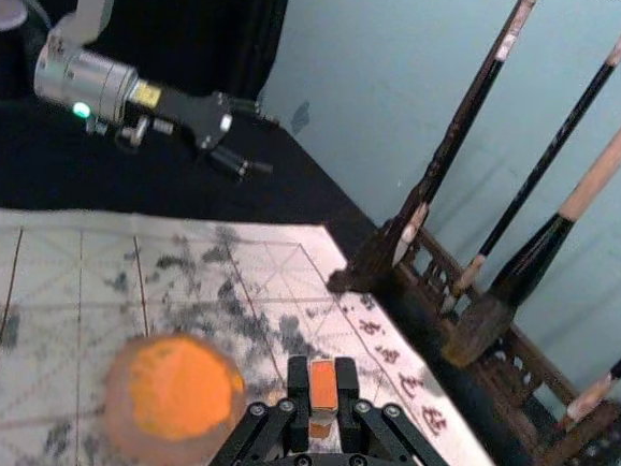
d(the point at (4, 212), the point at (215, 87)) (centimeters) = 71.0
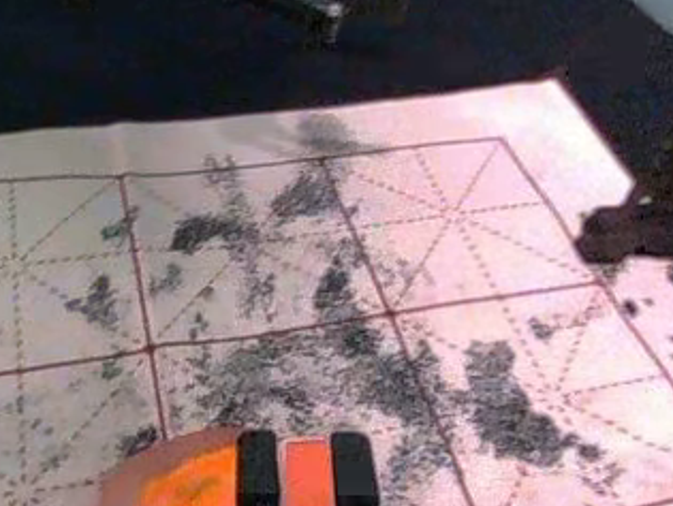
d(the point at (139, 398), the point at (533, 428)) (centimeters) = 14.6
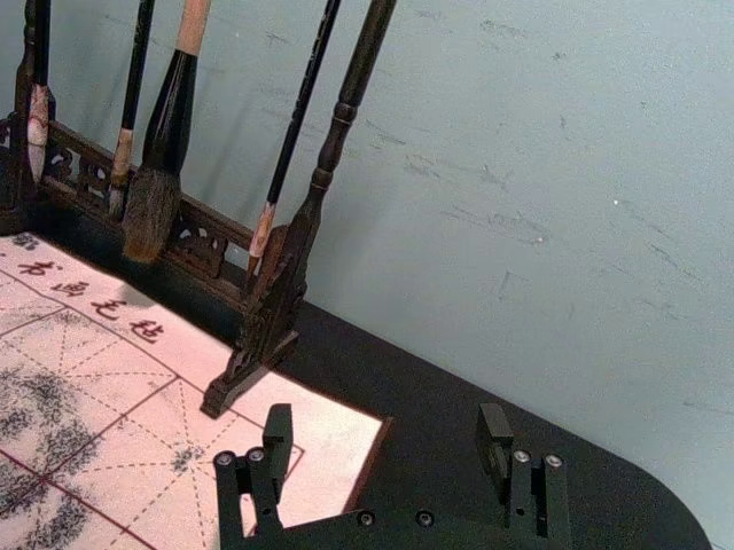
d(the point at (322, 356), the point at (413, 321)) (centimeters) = 9.9
